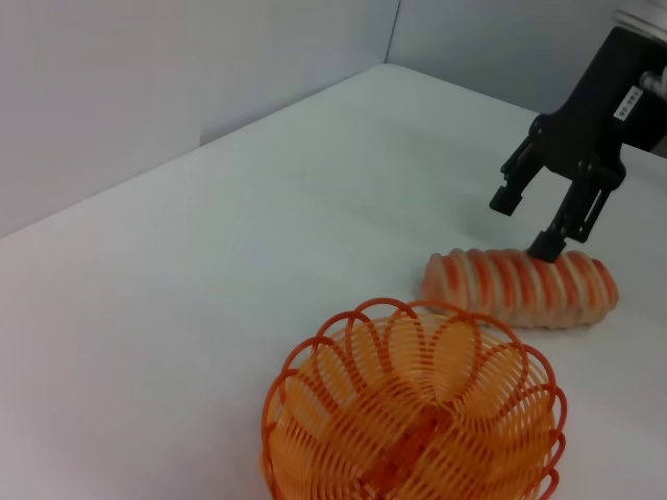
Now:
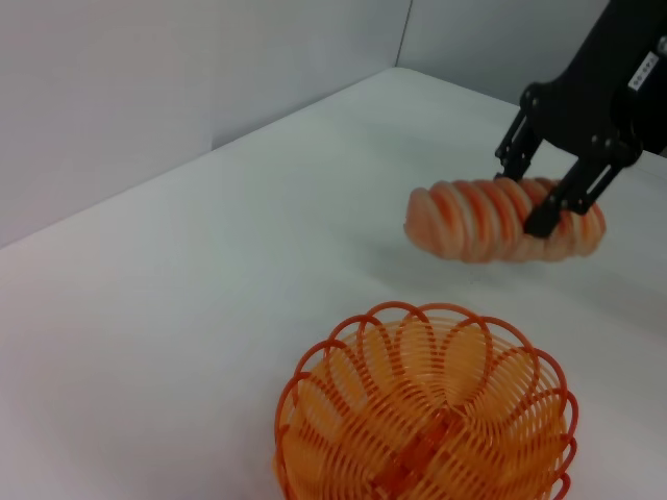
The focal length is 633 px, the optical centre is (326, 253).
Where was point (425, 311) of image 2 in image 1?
[414, 308]
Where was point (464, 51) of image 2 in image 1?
[455, 47]
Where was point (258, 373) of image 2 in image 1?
[246, 371]
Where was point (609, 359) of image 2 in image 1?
[598, 355]
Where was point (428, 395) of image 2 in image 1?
[417, 391]
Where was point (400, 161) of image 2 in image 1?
[390, 158]
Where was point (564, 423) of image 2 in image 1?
[553, 419]
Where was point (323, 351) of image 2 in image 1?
[311, 348]
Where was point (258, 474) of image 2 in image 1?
[245, 472]
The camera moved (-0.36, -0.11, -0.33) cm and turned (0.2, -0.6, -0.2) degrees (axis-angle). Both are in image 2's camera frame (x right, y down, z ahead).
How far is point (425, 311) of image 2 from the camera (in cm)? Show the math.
Same point in image 1: (414, 308)
Lens distortion: small
Without the rotation = (414, 308) rotated by (-0.2, 0.6, 0.2) degrees = (421, 311)
Parallax in x = 421 − 425 = -4 px, too small to triangulate
Depth ≈ 46.5 cm
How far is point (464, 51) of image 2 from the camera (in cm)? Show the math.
Same point in image 1: (455, 47)
Lens distortion: small
Without the rotation = (455, 47) rotated by (-0.2, 0.6, 0.2) degrees = (462, 49)
Parallax in x = 462 − 464 = -2 px, too small to triangulate
Depth ≈ 88.1 cm
